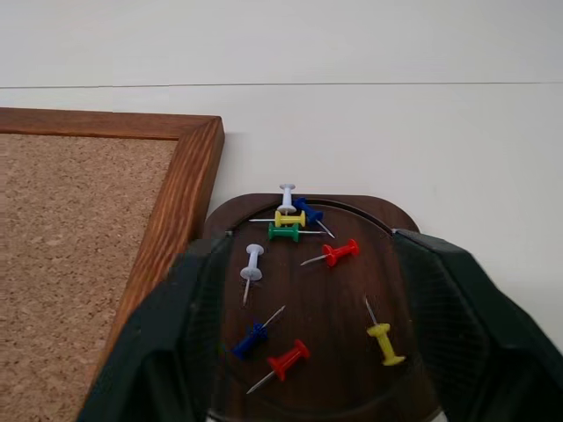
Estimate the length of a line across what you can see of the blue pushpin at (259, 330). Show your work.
Actual size ~ 2.3 cm
Opposite edges: (238, 356), (279, 309)
Size in pixels = sqrt((279 - 238)**2 + (356 - 309)**2) = 62 px
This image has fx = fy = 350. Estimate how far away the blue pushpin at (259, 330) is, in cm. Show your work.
Distance from the camera = focal length * actual size / size in pixels = 350 * 2.3 / 62 = 13.0 cm
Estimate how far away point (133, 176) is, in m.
0.161
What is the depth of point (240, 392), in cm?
11.5
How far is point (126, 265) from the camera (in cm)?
13.3
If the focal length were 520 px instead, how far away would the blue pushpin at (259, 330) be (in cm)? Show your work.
Distance from the camera = focal length * actual size / size in pixels = 520 * 2.3 / 62 = 19.3 cm
